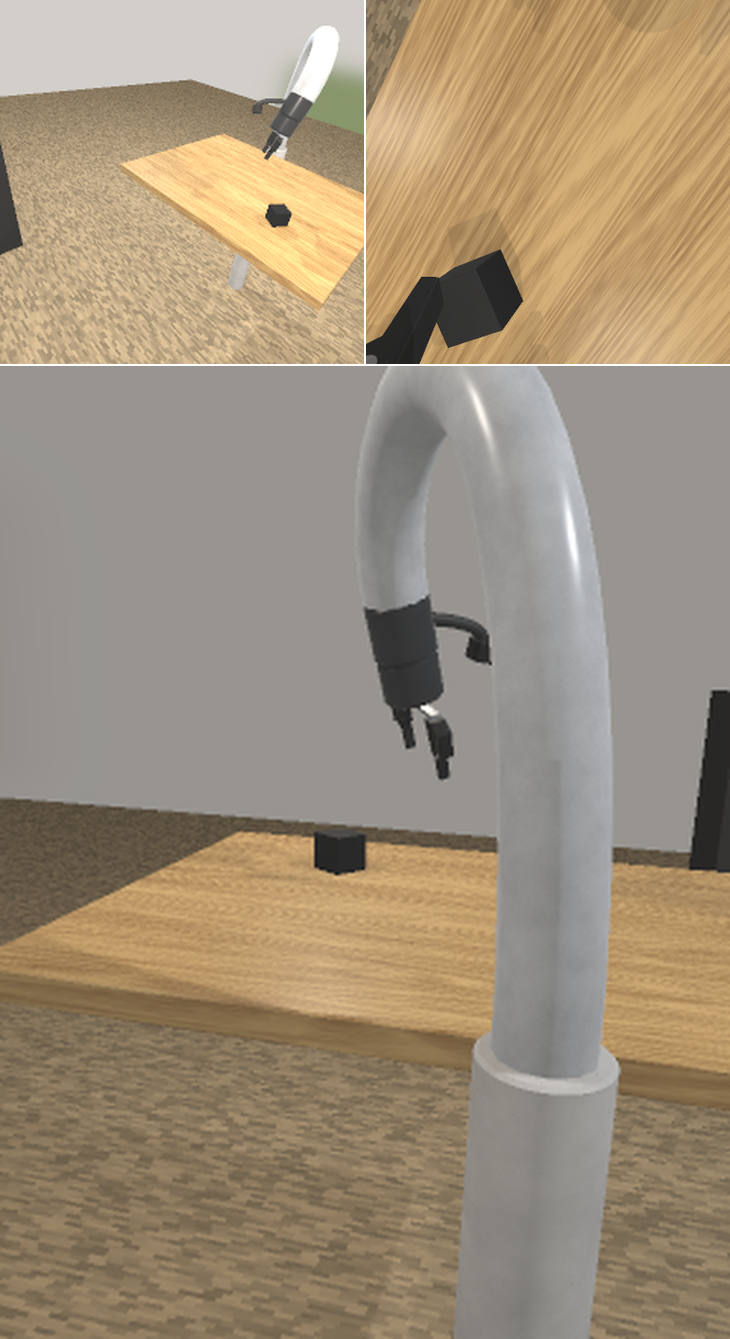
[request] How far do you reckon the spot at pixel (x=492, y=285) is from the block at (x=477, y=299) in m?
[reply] about 0.015 metres
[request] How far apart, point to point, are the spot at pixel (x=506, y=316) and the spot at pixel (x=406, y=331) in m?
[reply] about 0.170 metres
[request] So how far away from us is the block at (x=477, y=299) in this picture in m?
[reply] about 0.244 metres
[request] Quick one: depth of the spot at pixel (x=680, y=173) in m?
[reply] about 0.245 metres
